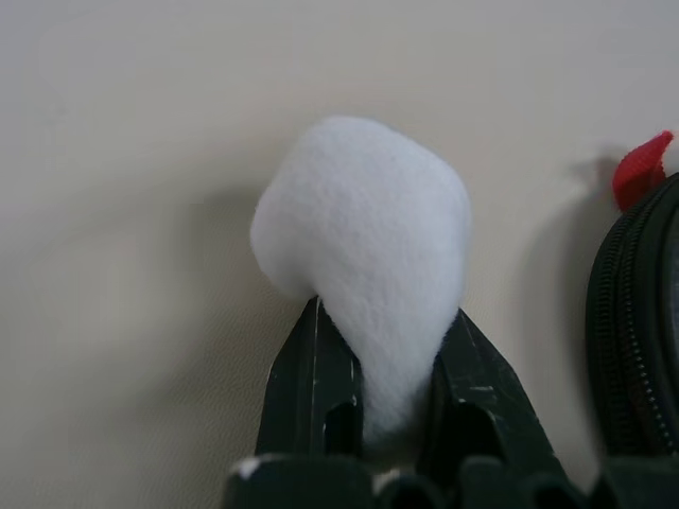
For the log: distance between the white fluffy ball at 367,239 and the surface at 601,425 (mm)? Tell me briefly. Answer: Around 83 mm, point to point.
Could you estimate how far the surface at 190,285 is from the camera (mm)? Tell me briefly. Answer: Maybe 101 mm.
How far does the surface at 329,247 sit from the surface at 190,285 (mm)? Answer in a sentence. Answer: The distance is about 49 mm.
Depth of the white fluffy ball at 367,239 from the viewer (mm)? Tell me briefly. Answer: Approximately 65 mm.
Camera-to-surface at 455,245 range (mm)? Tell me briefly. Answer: Looks like 68 mm.
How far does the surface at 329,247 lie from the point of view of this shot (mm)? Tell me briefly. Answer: 67 mm.
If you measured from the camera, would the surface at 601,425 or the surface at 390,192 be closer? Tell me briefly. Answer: Should be the surface at 390,192.
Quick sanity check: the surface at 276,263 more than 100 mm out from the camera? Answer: no
